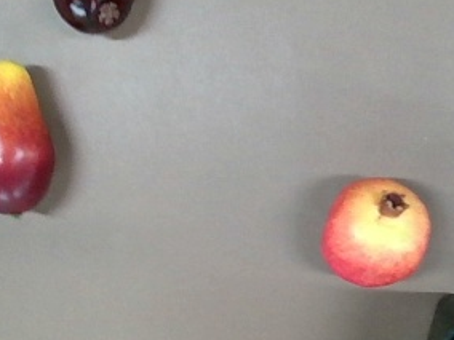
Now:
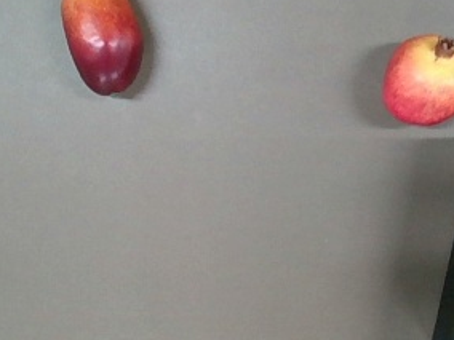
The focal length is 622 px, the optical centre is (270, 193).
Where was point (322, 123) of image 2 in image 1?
[257, 261]
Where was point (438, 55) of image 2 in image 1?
[383, 213]
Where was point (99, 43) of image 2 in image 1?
out of view
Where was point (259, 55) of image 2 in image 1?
[189, 176]
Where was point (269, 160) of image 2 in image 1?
[194, 297]
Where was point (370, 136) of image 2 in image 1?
[312, 281]
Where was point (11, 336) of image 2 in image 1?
out of view
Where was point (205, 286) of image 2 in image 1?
out of view
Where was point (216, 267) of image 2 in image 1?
out of view
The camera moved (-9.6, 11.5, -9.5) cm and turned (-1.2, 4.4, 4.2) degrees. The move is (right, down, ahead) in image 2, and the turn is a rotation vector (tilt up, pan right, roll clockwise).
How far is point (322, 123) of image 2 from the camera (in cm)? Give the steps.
Same point in image 1: (257, 261)
Lens distortion: small
Without the rotation = (257, 261) rotated by (1.2, -4.4, -4.2) degrees = (214, 251)
Parallax in y = 251 - 123 = 128 px
Pixels from centre = 251 - 193 = 58 px
Depth = (focal length * move down - pixels from centre * move ahead) / parallax = (622 * 11.5 - 58 * (-9.5)) / 128 = (7153 - (-551)) / 128 = 7704 / 128 = 60.2 cm
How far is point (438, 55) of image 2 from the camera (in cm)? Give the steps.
Same point in image 1: (383, 213)
Lens distortion: small
Without the rotation = (383, 213) rotated by (1.2, -4.4, -4.2) degrees = (335, 193)
Parallax in y = 193 - 55 = 138 px
Pixels from centre = 193 - 193 = 0 px
Depth = (focal length * move down - pixels from centre * move ahead) / parallax = (622 * 11.5 - 0 * (-9.5)) / 138 = (7153 - 0) / 138 = 7153 / 138 = 51.8 cm
